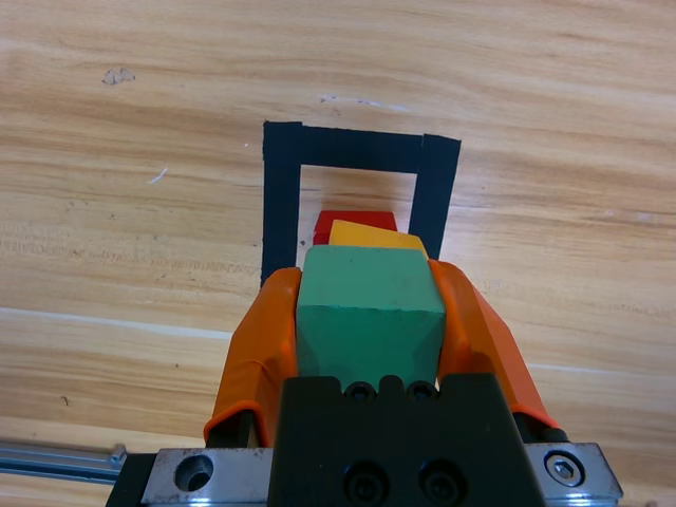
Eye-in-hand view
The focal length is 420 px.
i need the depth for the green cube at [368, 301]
around 0.113 meters
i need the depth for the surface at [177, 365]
around 0.275 meters
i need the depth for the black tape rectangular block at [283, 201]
around 0.231 meters
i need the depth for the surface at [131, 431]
around 0.298 meters
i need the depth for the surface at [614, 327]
around 0.248 meters
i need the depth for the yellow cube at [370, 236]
around 0.168 meters
